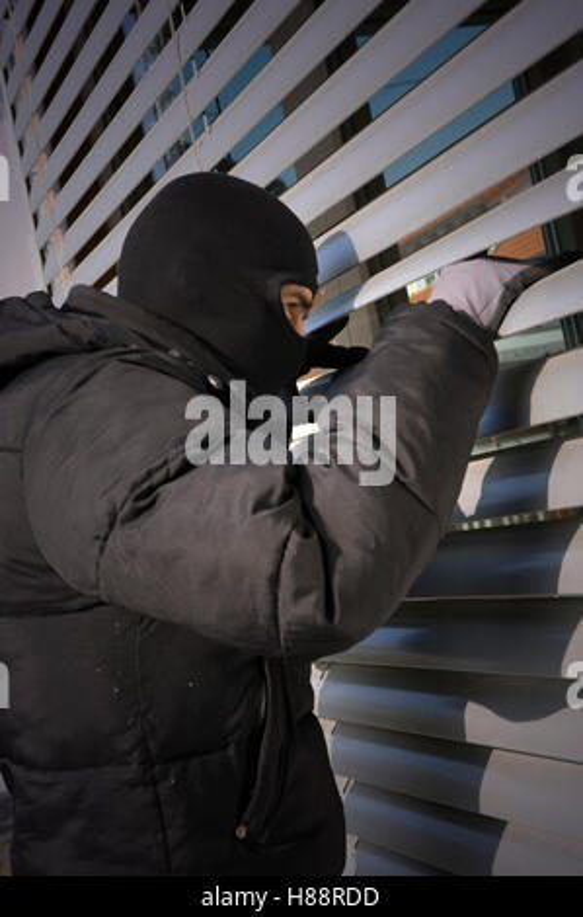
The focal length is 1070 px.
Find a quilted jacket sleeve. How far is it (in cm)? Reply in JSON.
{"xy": [254, 514], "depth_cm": 88.8}
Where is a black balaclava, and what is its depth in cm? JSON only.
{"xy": [223, 272], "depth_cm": 118.7}
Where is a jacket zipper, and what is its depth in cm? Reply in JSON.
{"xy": [270, 757], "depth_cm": 106.3}
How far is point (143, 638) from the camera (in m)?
1.02
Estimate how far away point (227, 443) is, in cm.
95.1
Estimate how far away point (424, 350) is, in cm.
103.9
